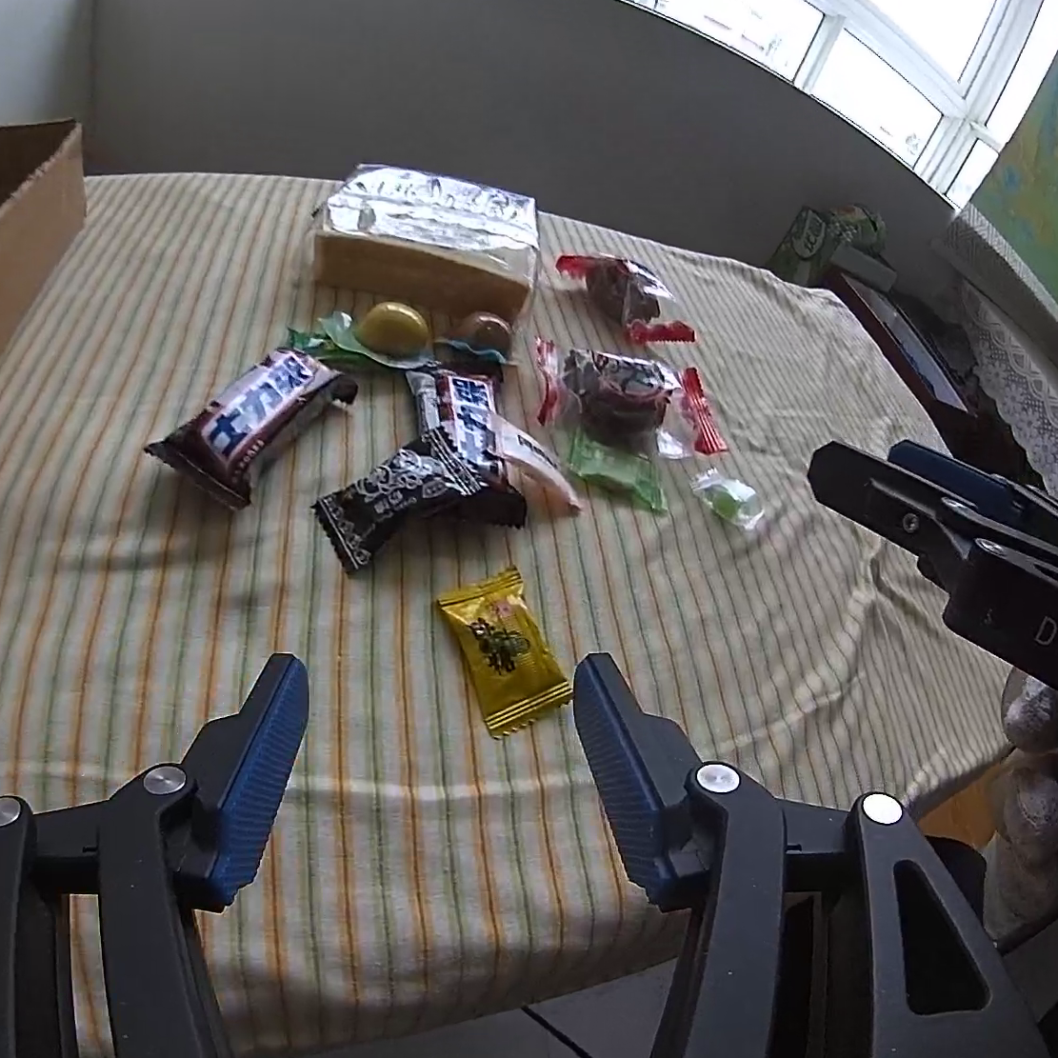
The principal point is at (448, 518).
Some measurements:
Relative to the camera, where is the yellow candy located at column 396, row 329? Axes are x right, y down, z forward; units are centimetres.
[-1.9, -7.5, 23.2]
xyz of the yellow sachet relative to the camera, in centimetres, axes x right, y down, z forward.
[2.2, 4.8, 16.5]
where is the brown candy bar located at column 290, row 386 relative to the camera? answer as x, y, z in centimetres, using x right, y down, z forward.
[-5.2, -4.4, 19.5]
